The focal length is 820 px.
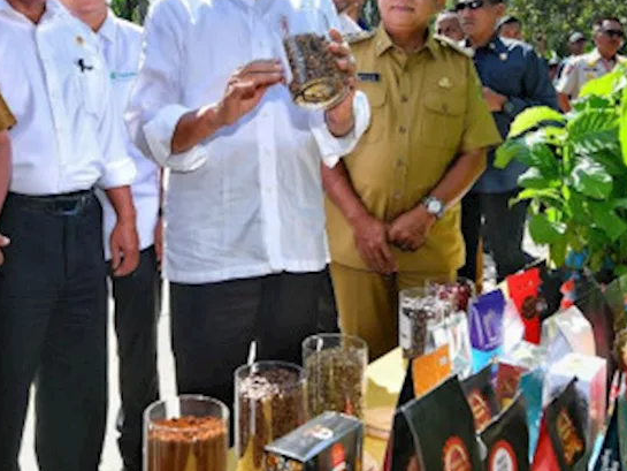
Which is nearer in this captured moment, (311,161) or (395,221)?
(311,161)

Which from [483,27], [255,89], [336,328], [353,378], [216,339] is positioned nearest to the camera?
[353,378]

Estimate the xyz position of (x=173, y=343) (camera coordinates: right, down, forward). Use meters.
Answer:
(-0.40, 0.30, 2.38)

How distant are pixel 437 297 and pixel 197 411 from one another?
709mm

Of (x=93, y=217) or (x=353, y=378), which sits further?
(x=93, y=217)

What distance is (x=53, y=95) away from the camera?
248cm

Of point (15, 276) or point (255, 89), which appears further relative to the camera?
point (15, 276)

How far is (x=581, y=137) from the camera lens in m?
2.16

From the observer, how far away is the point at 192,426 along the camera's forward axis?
4.12 feet

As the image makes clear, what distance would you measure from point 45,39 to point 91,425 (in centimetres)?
122

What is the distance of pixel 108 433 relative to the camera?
3614 mm

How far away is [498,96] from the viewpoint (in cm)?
475

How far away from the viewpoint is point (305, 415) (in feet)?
4.62

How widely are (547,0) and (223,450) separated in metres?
17.4

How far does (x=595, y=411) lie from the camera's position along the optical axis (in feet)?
4.56

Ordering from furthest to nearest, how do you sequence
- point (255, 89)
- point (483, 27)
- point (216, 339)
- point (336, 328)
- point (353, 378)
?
point (483, 27) > point (336, 328) > point (216, 339) > point (255, 89) > point (353, 378)

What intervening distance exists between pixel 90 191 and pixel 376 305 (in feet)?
3.61

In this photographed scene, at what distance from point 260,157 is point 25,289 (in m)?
0.77

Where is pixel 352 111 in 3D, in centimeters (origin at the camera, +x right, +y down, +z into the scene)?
(11, -36, 235)

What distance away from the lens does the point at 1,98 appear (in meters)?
2.24

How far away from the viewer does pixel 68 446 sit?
2599mm

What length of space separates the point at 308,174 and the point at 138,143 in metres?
0.50

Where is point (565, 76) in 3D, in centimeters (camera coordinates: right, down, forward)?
(263, -168, 873)
